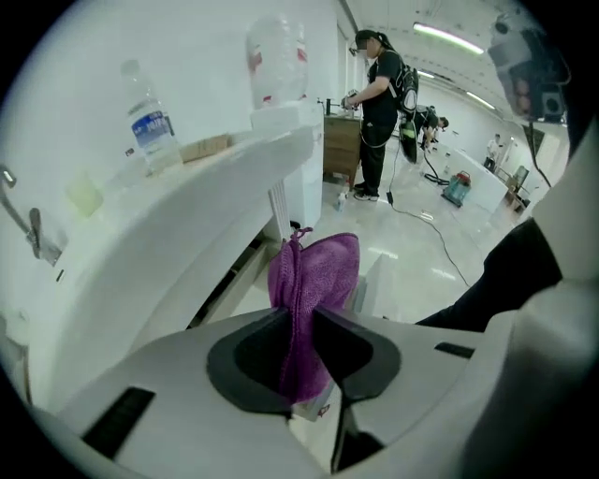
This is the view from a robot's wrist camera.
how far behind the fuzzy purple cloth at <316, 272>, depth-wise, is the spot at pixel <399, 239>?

95.1 centimeters

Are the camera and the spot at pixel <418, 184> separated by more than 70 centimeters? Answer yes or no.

Yes

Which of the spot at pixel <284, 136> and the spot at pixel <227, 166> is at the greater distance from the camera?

The spot at pixel <284, 136>

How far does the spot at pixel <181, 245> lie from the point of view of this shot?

7.9 centimeters

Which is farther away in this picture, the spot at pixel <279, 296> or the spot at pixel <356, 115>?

The spot at pixel <356, 115>

